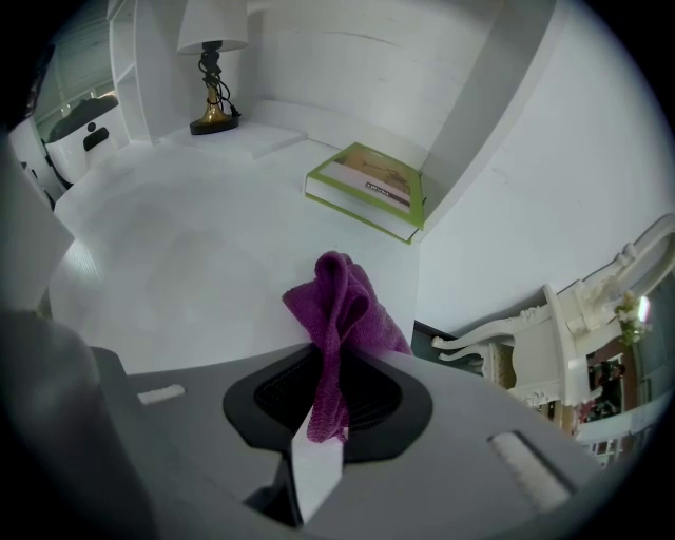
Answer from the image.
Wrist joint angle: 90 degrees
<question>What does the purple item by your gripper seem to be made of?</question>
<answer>Soft fabric, like terry cloth</answer>
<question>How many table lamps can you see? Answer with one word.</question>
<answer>One</answer>
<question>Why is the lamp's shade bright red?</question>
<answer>The lamp's shade isn't red; it is white.</answer>
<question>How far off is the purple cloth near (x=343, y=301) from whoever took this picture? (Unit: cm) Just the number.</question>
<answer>10.4</answer>
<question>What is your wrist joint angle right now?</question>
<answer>My wrist joint angle is 90 degrees.</answer>
